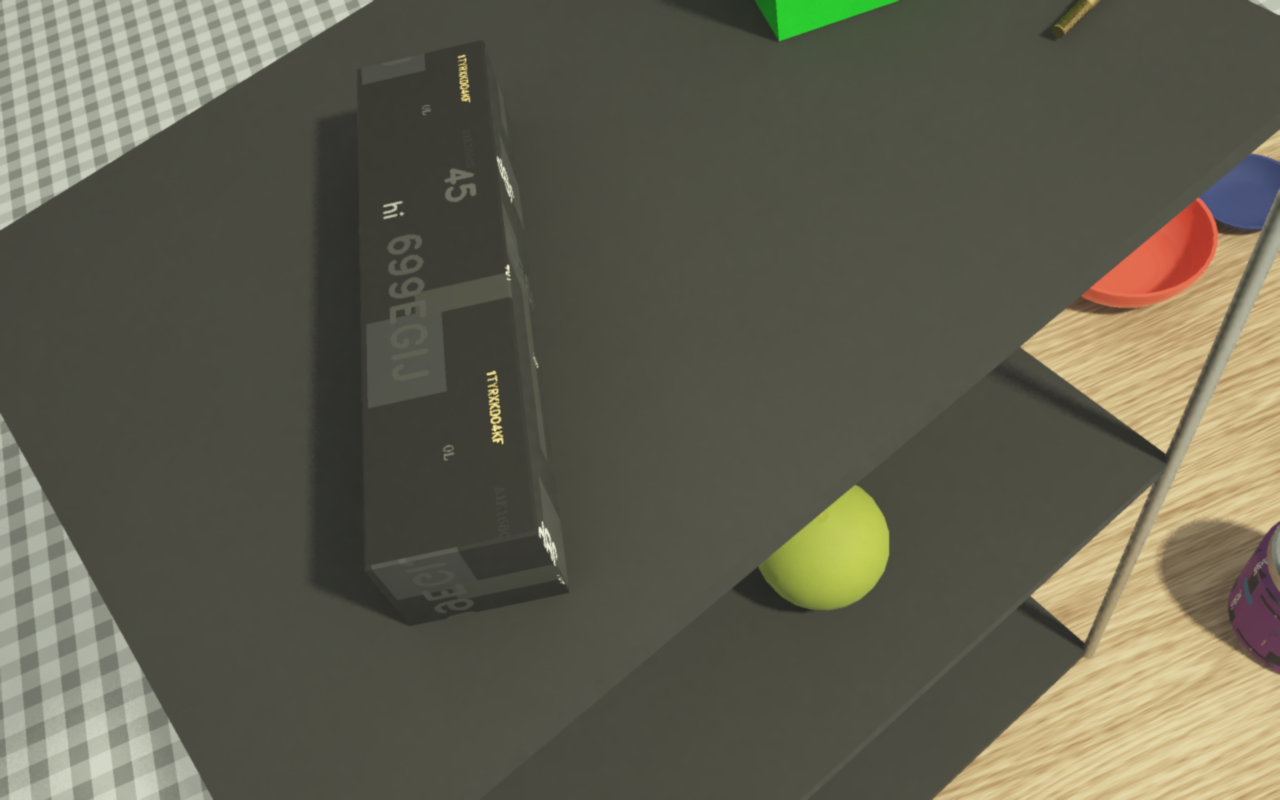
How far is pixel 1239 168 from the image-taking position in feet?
3.24

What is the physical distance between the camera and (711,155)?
38.3 cm

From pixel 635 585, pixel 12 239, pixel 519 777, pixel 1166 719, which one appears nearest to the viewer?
pixel 635 585

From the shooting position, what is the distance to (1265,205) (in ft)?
3.19

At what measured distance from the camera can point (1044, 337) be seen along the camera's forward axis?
37.04 inches

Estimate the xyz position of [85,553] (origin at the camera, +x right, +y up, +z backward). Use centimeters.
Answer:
(-16.2, -4.5, -33.7)

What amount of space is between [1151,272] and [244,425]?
81.8 cm

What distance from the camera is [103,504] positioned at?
0.34 m

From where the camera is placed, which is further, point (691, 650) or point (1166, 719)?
point (1166, 719)

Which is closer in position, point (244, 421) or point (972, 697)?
point (244, 421)

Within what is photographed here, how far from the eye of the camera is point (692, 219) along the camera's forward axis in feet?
1.21

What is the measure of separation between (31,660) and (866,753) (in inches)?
53.84

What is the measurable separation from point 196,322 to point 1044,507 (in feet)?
1.33

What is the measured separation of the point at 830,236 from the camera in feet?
1.17

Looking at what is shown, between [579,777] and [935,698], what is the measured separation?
0.34 m

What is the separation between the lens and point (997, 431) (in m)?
0.60

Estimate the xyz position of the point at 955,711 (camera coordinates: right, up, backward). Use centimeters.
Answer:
(21.3, -21.0, -77.9)

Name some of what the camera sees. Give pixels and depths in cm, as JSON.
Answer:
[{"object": "bowl", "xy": [1245, 193], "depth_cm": 98.2}]
